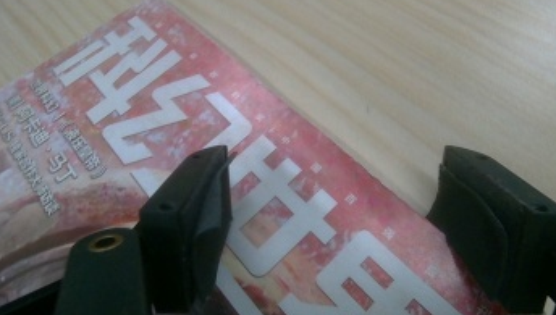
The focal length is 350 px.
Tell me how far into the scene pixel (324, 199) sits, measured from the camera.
roughly 4.0 inches
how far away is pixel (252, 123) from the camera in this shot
roughly 4.7 inches
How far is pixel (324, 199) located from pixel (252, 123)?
roughly 1.4 inches
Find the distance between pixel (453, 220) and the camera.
roughly 3.1 inches
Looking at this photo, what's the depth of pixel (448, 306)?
roughly 2.8 inches
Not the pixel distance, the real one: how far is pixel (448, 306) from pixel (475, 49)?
roughly 4.0 inches
